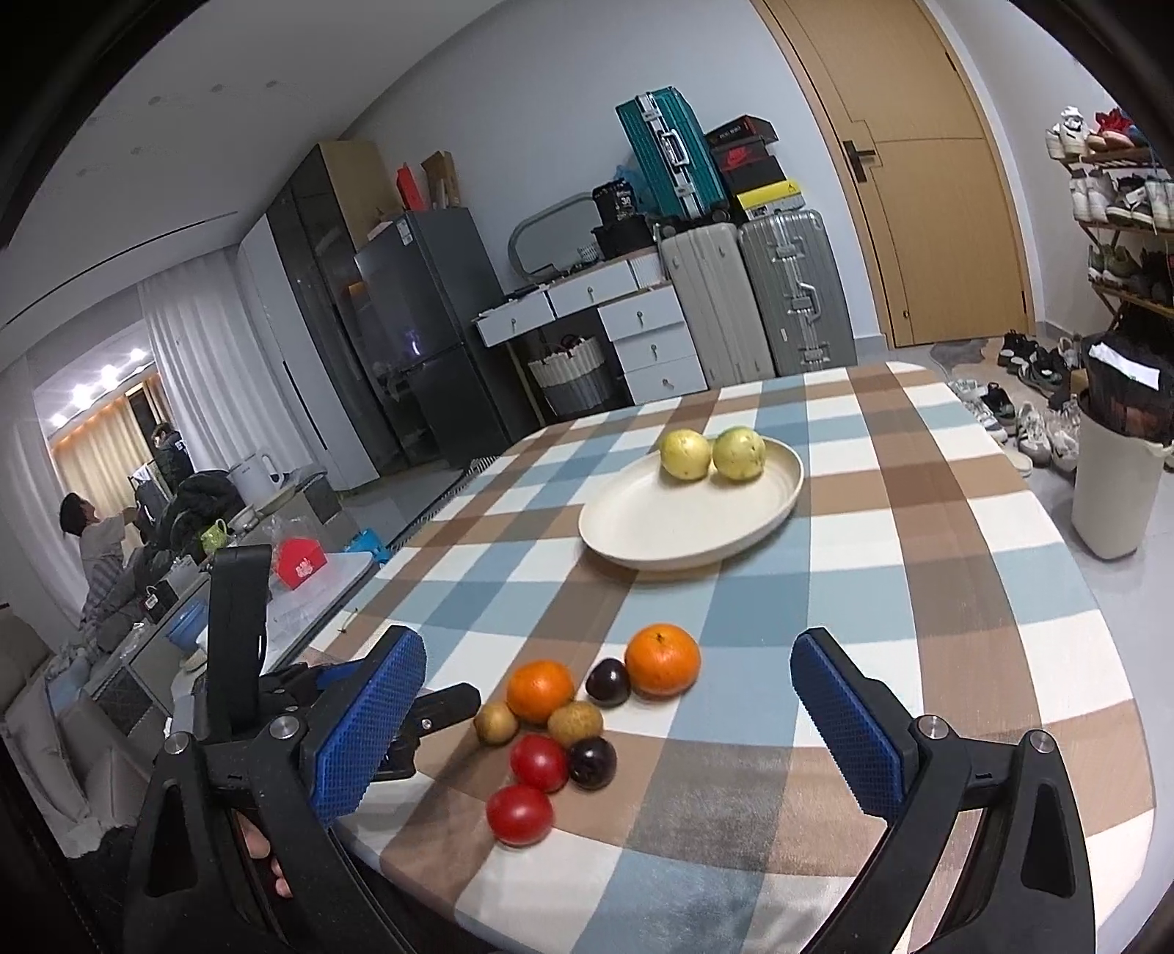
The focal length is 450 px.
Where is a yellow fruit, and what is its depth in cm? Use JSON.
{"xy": [739, 452], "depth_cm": 37.9}
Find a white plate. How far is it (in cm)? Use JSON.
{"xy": [646, 521], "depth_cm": 40.6}
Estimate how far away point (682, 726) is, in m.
0.215
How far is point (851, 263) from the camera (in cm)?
173.4
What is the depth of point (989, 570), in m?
0.204
